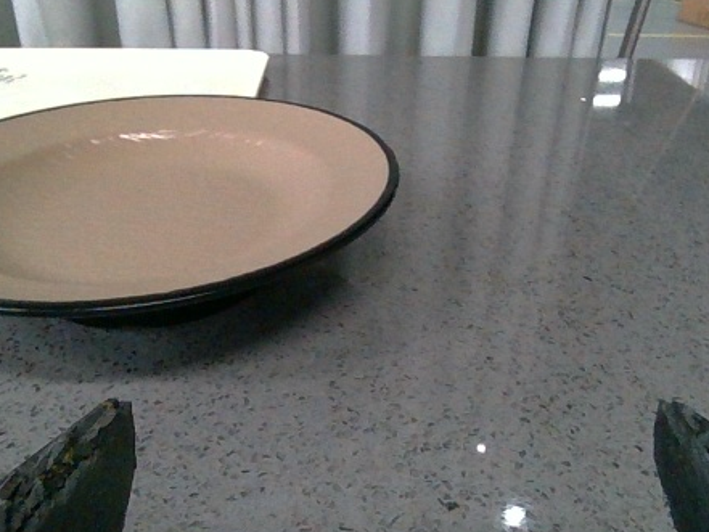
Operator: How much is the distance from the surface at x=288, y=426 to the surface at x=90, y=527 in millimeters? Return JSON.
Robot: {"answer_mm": 127}
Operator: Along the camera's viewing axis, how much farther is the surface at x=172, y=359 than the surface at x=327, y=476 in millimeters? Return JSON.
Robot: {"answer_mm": 46}
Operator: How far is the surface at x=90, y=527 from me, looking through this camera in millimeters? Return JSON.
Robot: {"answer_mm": 83}
